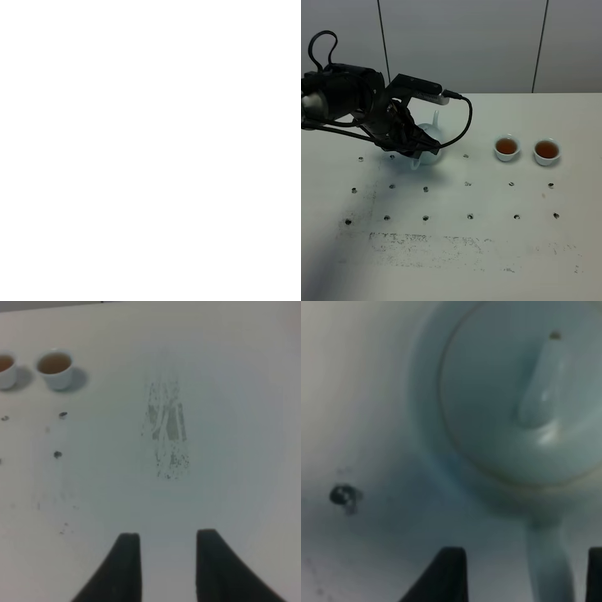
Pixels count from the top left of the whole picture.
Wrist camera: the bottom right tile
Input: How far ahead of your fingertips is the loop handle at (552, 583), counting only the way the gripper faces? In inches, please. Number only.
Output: 2
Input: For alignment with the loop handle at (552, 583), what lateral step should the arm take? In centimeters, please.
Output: 1 to the right
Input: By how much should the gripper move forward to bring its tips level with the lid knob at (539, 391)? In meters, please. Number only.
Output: 0.08
